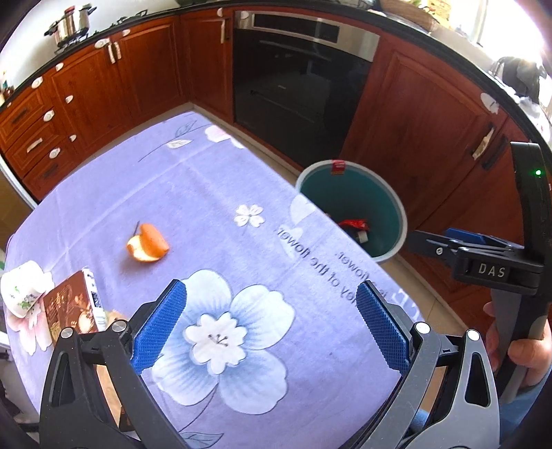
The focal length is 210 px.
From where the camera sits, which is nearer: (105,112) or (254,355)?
(254,355)

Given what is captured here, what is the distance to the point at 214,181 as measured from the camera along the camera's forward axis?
0.30 m

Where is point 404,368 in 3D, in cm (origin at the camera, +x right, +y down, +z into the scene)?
(5.0, 5.3, 5.3)

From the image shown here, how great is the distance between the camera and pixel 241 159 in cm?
33.2

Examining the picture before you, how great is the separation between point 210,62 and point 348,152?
2.708 feet

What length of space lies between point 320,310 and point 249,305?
3.07 inches

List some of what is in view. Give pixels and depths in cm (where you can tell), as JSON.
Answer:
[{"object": "brown box", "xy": [74, 304]}, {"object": "tablecloth", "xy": [193, 193], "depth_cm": 28.8}, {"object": "bin", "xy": [396, 207], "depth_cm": 38.4}]

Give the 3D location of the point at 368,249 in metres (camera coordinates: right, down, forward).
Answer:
(0.243, 0.062, 0.481)

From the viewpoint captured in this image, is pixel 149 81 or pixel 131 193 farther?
pixel 149 81

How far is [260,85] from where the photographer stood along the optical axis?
73.0 centimetres

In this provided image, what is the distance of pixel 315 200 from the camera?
498 mm

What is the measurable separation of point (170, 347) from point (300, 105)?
76.6 centimetres

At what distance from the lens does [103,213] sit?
25.7 cm

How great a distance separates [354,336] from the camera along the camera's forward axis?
0.20 m

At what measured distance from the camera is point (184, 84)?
1.07m

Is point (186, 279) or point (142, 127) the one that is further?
point (142, 127)

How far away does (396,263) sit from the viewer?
775mm

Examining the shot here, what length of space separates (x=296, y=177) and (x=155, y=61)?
1078 mm
